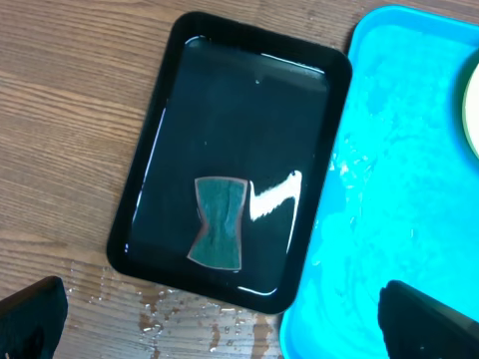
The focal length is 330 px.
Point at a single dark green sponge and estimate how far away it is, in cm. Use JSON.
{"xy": [220, 221], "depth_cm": 32.1}
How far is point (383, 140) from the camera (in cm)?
35.6
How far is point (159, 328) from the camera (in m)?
0.337
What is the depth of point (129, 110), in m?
0.354
